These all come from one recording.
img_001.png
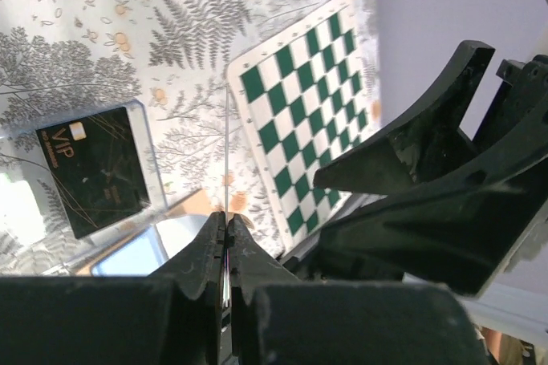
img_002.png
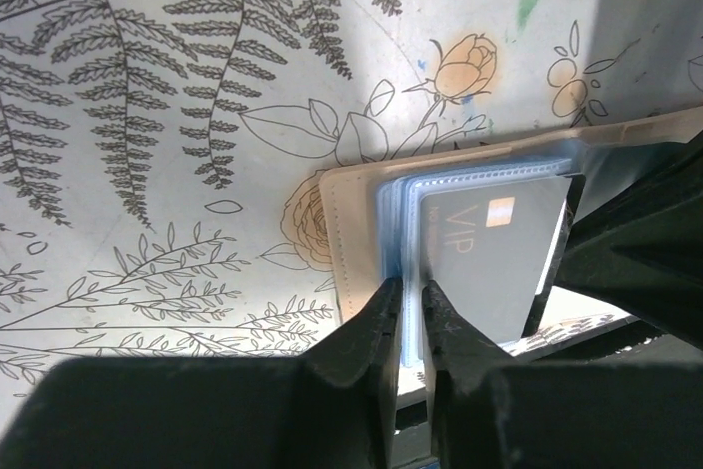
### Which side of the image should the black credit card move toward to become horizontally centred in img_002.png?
Left

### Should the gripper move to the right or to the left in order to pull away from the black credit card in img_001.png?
Right

